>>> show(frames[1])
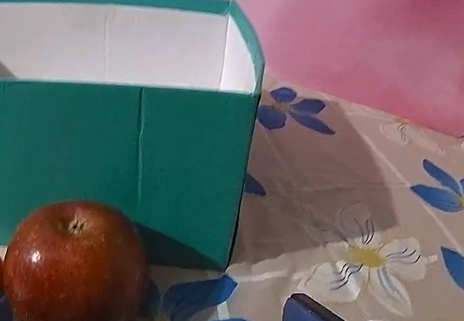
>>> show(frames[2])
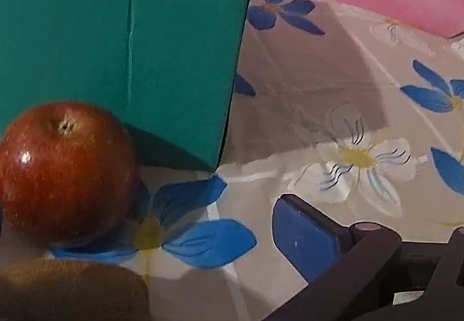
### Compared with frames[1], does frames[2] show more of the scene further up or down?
down

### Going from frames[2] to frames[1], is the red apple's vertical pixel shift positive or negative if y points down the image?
positive

